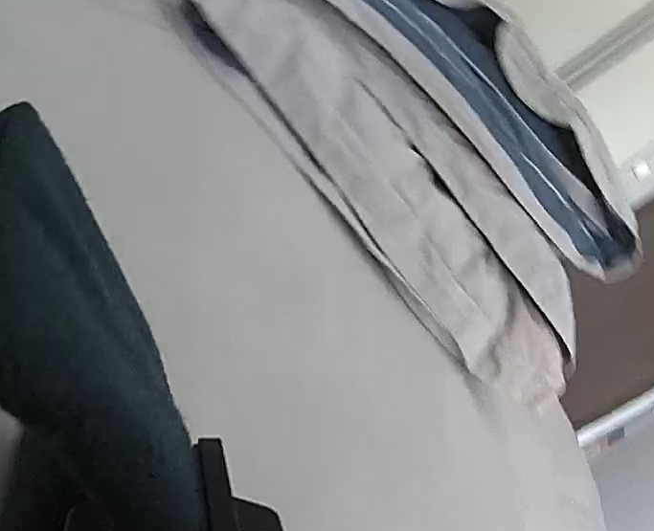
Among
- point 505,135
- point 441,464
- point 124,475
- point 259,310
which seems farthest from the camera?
point 505,135

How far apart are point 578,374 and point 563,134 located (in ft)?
8.006

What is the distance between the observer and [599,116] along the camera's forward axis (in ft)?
7.041

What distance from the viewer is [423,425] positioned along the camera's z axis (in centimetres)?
54.6

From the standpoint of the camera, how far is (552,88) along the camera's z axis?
77.8 cm

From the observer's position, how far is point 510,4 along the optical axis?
6.844ft

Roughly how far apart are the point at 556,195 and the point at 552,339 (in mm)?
185

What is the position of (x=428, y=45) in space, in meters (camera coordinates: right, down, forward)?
(0.135, -0.264, 0.677)

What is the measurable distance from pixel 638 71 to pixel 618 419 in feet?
5.717

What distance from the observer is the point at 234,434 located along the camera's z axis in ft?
0.982

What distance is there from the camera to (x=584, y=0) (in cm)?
201.1

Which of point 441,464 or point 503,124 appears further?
point 503,124

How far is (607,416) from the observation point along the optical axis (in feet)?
9.354

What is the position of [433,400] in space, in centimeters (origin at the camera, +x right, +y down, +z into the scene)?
(11.7, 13.9, 60.5)

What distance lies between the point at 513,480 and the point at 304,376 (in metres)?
0.476

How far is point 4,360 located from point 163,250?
0.930 ft

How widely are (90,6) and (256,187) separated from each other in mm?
222

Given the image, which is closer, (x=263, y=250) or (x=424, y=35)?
(x=263, y=250)

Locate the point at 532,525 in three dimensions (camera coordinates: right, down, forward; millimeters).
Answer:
(302, 341, 717)

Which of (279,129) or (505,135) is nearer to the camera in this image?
(279,129)

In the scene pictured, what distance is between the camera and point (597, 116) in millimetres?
2149

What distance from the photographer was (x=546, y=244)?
0.741 meters

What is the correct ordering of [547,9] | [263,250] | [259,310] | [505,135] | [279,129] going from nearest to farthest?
1. [259,310]
2. [263,250]
3. [279,129]
4. [505,135]
5. [547,9]
